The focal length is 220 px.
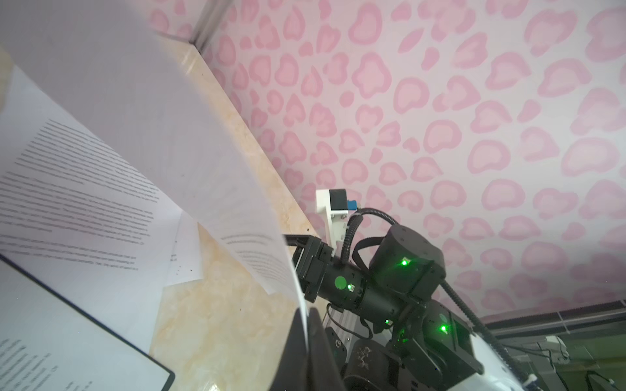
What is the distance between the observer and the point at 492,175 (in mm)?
469

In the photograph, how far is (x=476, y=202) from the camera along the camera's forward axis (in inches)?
19.56

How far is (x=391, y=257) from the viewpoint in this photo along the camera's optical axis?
0.25 meters

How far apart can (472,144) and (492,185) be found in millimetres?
95

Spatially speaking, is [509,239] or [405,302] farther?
[509,239]

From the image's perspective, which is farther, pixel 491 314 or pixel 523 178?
pixel 491 314

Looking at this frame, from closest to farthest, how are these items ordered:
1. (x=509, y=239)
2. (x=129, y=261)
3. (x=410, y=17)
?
(x=129, y=261) < (x=410, y=17) < (x=509, y=239)

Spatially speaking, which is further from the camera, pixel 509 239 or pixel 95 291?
pixel 509 239

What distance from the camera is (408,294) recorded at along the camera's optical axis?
0.26 metres

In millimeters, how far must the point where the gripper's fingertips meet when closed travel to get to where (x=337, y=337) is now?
455

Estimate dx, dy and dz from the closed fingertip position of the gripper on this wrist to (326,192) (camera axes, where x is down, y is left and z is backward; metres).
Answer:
(-0.055, -0.032, -0.229)

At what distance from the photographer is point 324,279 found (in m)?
0.28

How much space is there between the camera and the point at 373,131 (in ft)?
1.75

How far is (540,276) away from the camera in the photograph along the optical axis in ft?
1.62

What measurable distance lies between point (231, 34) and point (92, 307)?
63.0 cm

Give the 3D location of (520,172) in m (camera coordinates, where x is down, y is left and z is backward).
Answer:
(-0.044, -0.442, -0.449)

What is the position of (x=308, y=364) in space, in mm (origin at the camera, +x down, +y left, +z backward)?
(47, -1, -65)

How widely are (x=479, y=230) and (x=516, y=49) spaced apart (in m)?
0.35

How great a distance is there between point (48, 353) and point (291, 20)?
658 millimetres

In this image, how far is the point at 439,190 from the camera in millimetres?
519

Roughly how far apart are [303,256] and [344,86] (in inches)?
16.89

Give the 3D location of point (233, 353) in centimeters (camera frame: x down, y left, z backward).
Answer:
(21.8, 10.4, -32.3)

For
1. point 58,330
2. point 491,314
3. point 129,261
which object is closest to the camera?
point 58,330

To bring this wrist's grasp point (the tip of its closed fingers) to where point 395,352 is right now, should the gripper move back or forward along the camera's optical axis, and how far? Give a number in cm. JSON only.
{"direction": "forward", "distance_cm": 16.1}

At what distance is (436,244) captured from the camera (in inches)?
22.16

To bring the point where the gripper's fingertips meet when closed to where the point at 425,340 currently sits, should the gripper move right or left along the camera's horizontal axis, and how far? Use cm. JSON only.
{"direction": "right", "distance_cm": 13.5}

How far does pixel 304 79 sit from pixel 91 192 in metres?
0.48
